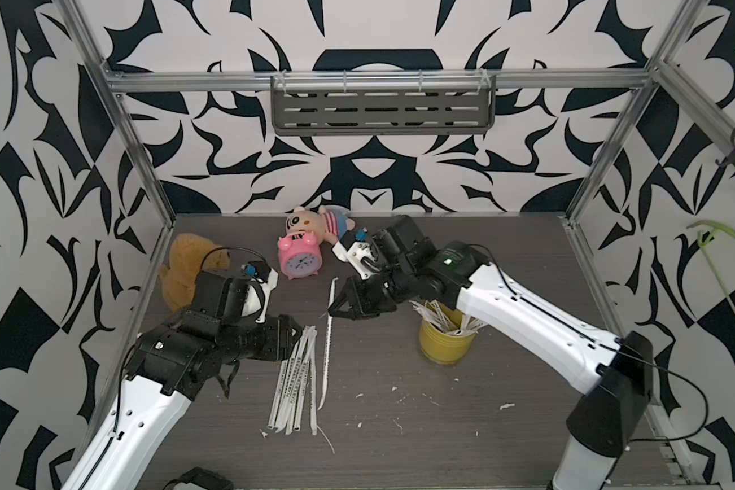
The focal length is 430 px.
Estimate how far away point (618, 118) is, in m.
1.034
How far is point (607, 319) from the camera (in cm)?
106.0
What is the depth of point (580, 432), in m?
0.502
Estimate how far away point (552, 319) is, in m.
0.498
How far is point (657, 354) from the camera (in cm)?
94.8
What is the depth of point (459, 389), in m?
0.915
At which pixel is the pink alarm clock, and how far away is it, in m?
(300, 253), 1.043 m
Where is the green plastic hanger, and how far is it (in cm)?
(704, 237), 79.7 cm
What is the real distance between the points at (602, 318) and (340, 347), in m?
0.643
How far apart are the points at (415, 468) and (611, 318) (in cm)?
64.4
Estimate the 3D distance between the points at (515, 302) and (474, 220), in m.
0.778
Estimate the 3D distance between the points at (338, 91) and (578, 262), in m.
0.769
